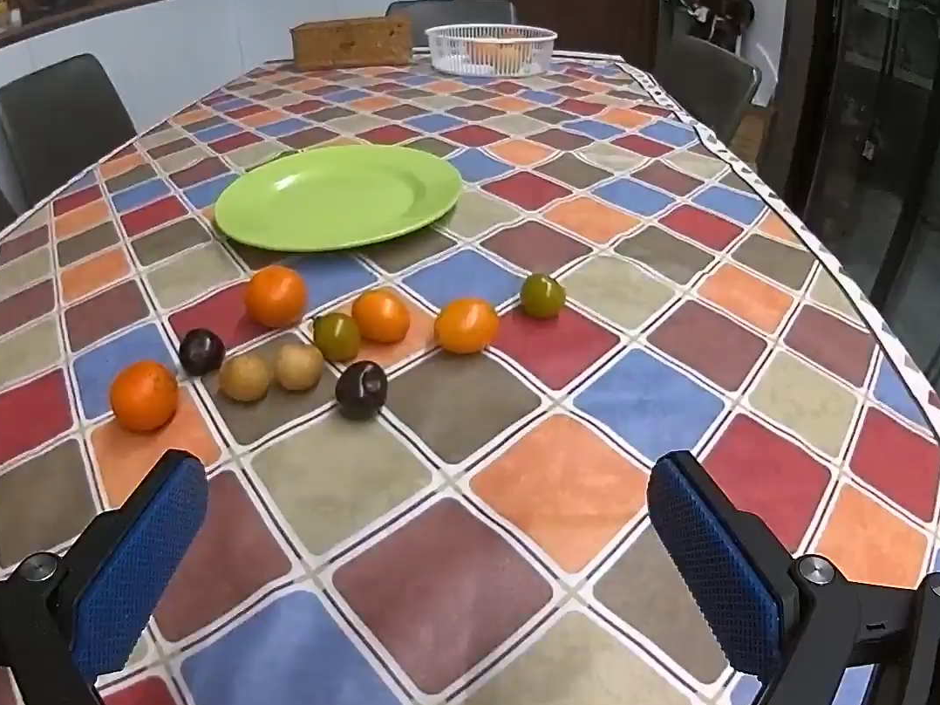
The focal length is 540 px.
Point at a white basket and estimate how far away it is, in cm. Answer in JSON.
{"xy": [461, 48], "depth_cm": 90.9}
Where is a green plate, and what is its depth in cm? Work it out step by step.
Pixel: (335, 198)
Edge pixels: (213, 211), (461, 184)
Apparent size = sqrt((461 - 213)**2 + (211 - 184)**2) = 249 px
Actual size ~ 22.0 cm
Depth = focal length * actual size / apparent size = 540 * 22.0 / 249 = 47.7 cm
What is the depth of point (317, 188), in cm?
50.5
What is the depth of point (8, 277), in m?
0.411
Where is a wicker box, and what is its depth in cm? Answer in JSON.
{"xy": [335, 44], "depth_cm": 103.7}
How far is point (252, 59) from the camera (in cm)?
204.4
